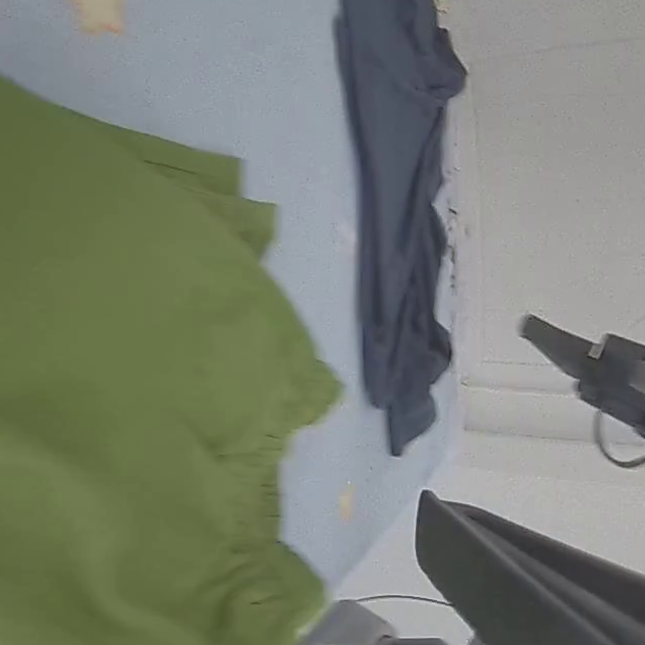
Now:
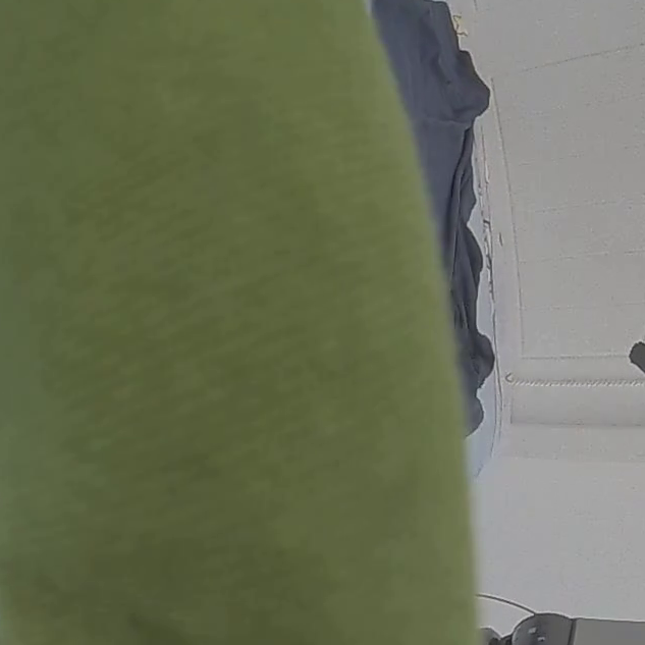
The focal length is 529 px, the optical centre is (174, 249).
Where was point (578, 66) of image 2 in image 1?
[563, 54]
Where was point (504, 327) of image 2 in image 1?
[466, 324]
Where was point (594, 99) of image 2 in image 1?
[578, 89]
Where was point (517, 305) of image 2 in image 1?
[481, 302]
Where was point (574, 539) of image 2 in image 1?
hidden
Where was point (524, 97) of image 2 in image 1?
[505, 83]
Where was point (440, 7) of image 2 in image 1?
out of view
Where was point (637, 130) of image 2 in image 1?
[622, 125]
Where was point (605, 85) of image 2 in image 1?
[591, 75]
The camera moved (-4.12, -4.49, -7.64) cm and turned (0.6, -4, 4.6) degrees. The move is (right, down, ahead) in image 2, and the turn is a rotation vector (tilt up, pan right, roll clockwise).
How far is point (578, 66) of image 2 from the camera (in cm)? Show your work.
In image 1: (563, 54)
Lens distortion: too large to triangulate
Depth by eye ≈ 72.6 cm
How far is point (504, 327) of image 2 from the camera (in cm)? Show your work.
In image 1: (466, 324)
Lens distortion: too large to triangulate
Depth by eye ≈ 82.7 cm
